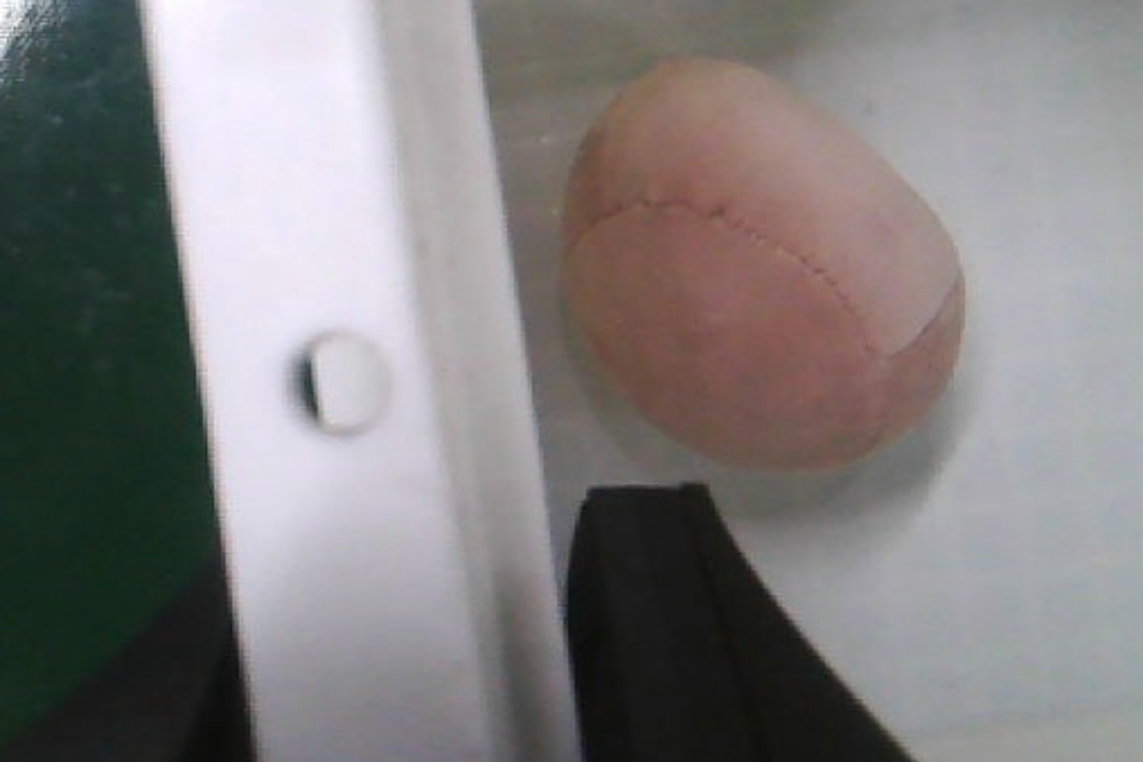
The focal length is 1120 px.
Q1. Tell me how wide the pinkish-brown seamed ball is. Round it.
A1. About 3 in.

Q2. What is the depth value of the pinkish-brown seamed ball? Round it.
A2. About 8 in.

